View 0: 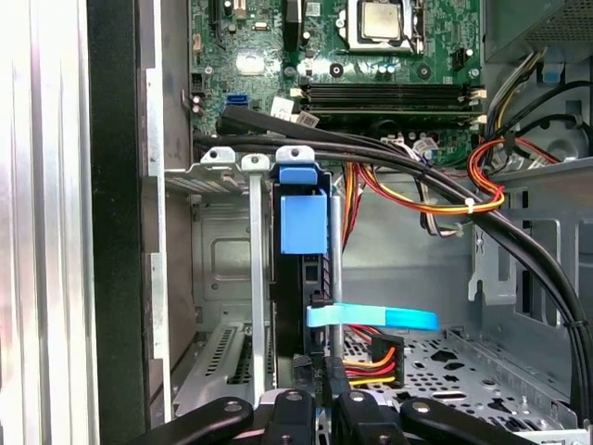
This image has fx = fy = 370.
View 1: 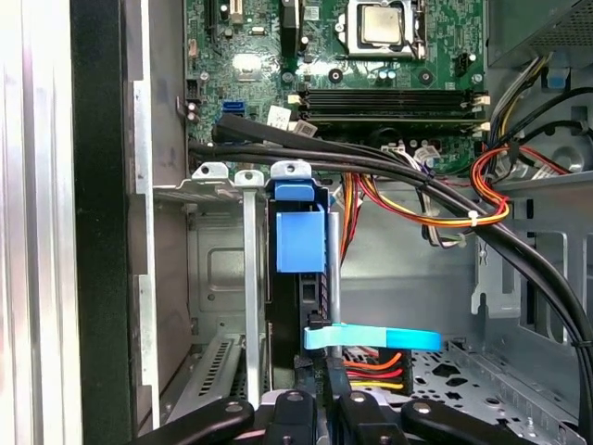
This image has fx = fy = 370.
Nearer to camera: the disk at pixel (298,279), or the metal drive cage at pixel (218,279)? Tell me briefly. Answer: Looks like the disk.
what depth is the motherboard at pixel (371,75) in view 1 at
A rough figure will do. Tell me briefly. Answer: Depth: 297mm.
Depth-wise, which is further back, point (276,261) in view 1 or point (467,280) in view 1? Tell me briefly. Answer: That's point (467,280) in view 1.
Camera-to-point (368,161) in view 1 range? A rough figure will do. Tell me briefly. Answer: The depth is 232mm.
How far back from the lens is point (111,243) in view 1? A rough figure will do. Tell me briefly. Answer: Close to 136mm.
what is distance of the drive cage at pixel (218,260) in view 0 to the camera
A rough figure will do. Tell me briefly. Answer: Depth: 314mm.
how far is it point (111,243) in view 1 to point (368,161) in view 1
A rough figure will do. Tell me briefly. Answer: ~157mm
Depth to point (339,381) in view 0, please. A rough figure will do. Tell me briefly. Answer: About 126mm.
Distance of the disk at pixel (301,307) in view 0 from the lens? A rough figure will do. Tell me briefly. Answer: About 169mm from the camera.
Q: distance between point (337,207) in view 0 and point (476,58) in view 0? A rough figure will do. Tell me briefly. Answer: roughly 233mm
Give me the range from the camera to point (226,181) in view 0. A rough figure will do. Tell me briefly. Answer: Point (226,181) in view 0 sits about 214mm away.
